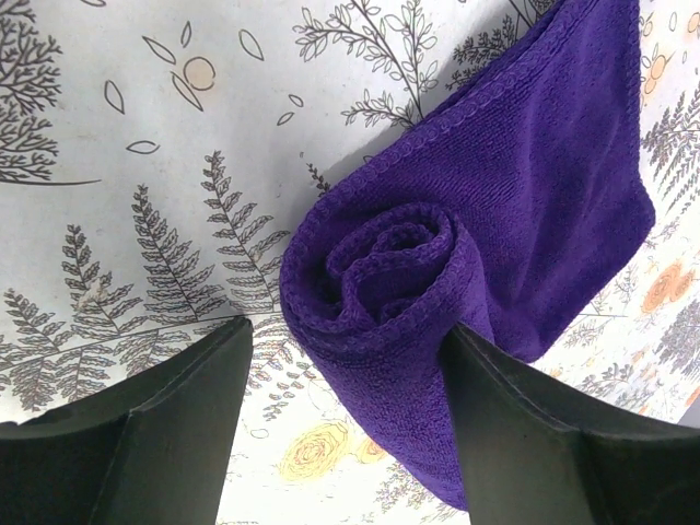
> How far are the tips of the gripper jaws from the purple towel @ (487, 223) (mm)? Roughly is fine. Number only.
65
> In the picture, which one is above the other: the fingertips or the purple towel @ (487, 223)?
the purple towel @ (487, 223)
